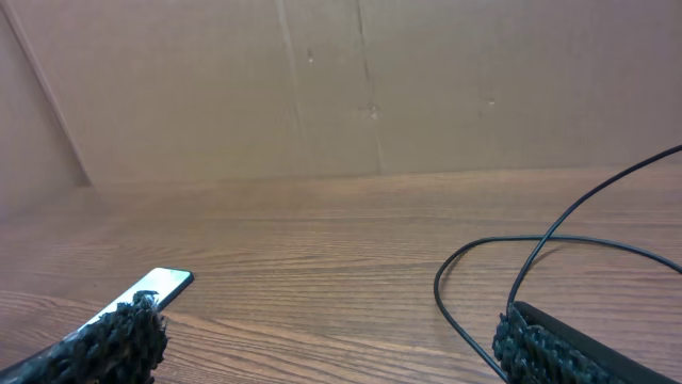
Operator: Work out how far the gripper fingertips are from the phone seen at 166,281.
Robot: 0.428 m
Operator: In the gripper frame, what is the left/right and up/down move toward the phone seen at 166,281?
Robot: left: 0.226 m / down: 0.223 m
